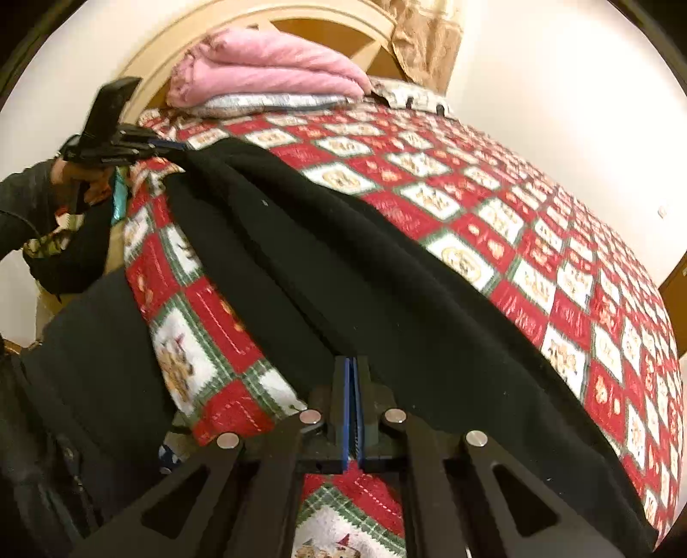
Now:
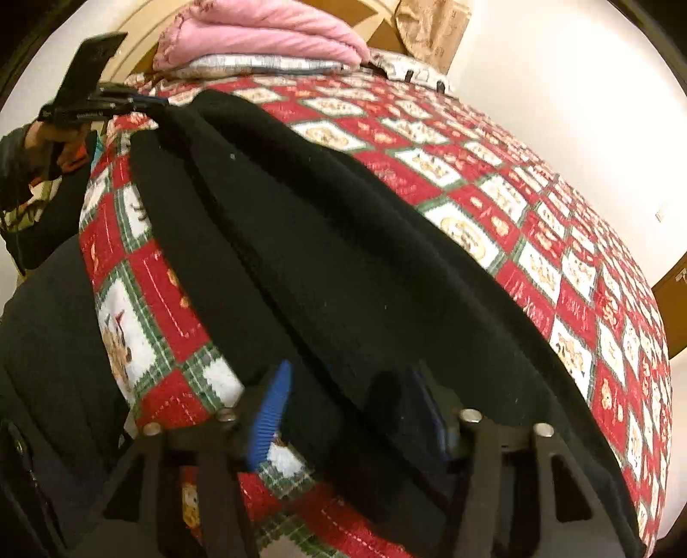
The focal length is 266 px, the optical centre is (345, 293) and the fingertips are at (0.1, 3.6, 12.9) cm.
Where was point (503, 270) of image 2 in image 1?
[497, 289]
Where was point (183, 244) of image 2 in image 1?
[233, 279]
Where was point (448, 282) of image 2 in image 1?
[445, 305]
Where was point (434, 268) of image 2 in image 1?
[432, 293]
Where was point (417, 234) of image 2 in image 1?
[418, 265]
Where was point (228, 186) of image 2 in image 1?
[265, 231]
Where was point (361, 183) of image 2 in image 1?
[372, 226]
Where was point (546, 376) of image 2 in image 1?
[536, 376]
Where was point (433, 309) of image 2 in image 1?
[434, 325]
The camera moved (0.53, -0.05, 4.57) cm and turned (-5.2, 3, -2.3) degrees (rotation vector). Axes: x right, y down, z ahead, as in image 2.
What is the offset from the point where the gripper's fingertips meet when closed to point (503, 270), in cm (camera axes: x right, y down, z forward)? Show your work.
Match in image 1: (497, 289)
Lens distortion: significant, but it mostly cancels in the depth
With the camera's turn undone = (497, 289) rotated by (5.2, -3, 2.3) degrees = (480, 271)
Disparity in x = 480 − 503 = -23 px
Pixels from centre = 480 − 345 = 135 px
Depth = (focal length × move right − pixels from centre × move ahead) ÷ disparity = (266 × 0.53 − 135 × 4.57) ÷ (-23) = (140.98 − 616.95) ÷ (-23) = -475.97 ÷ (-23) = 20.7 cm
Right of the camera ≈ 14.2 cm
Down from the camera ≈ -2.1 cm
Offset = (right, down, depth) − fingertips = (14.2, -2.1, 20.7) − (0.1, 3.6, 12.9) = (14.1, -5.7, 7.8) cm
Would the fingertips close on that exact spot? no
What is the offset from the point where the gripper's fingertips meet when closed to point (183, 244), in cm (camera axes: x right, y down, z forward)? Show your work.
Match in image 1: (233, 279)
Lens distortion: too large to triangulate
Depth ≈ 14.5 cm
Right of the camera ≈ -10.3 cm
Down from the camera ≈ -3.2 cm
Offset = (right, down, depth) − fingertips = (-10.3, -3.2, 14.5) − (0.1, 3.6, 12.9) = (-10.4, -6.8, 1.6) cm
Would the fingertips close on that exact spot? no
